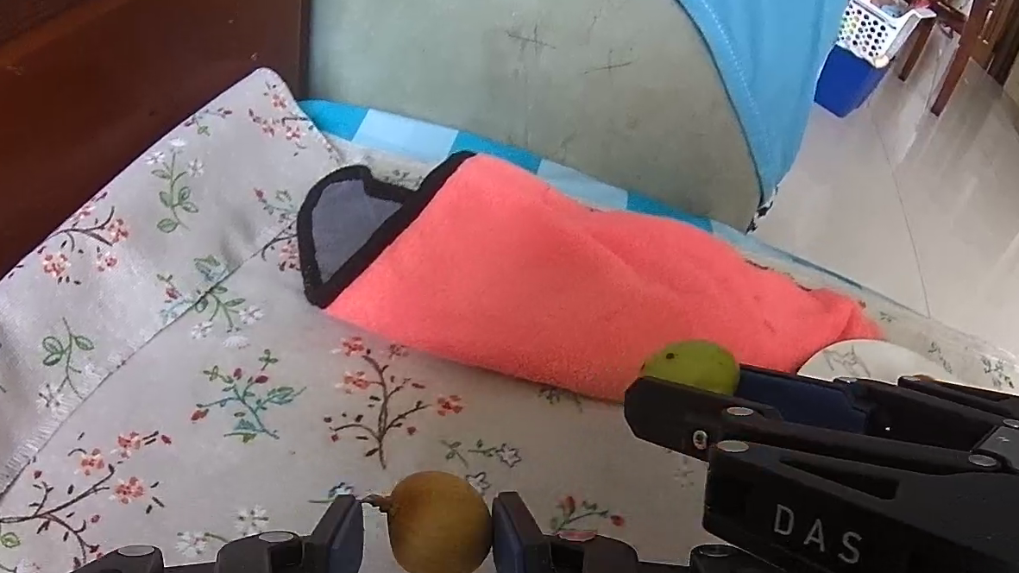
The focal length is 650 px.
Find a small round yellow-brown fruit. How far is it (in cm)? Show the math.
Pixel: (438, 519)
Edges: (391, 546), (485, 505)
Apparent size = √((485 − 391)² + (546 − 505)²) = 103 px
Actual size ≈ 2.4 cm
Depth = focal length × actual size ÷ apparent size = 650 × 2.4 ÷ 103 = 15.1 cm
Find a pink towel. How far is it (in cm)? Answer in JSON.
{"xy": [486, 269], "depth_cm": 26.1}
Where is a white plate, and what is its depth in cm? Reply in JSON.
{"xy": [874, 359], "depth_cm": 27.7}
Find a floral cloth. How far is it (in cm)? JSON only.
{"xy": [237, 410], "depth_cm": 23.1}
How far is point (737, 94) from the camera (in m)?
0.310
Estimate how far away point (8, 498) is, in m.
0.194
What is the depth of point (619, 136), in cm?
36.4
